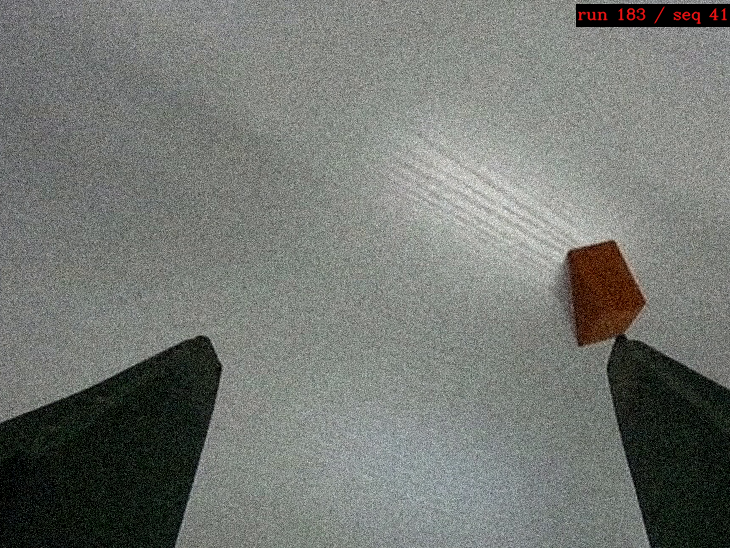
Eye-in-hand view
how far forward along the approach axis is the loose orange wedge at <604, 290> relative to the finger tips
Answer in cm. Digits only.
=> 13.8
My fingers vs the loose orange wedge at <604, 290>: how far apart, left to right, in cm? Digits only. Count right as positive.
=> 9.7
